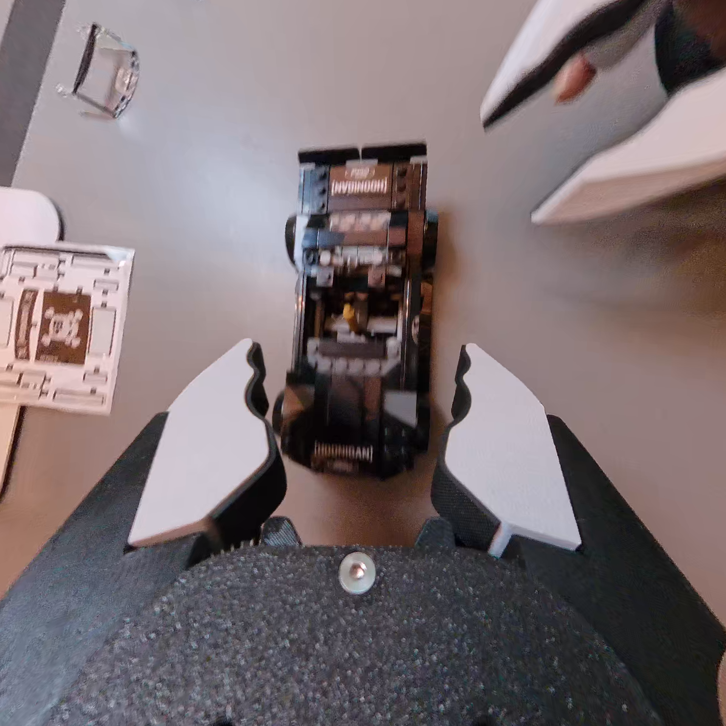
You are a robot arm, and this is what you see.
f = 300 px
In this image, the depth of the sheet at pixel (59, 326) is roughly 20.1 centimeters.
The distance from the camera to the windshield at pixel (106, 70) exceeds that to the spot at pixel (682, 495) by 6.5 centimeters.
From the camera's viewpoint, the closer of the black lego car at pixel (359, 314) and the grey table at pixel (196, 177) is the black lego car.
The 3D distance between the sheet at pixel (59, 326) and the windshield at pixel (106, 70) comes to 17.9 centimeters.
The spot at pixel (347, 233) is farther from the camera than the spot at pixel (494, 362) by 3.6 centimeters.
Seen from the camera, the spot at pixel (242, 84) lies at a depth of 19.5 centimeters.
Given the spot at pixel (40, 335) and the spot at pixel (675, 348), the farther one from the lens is the spot at pixel (40, 335).
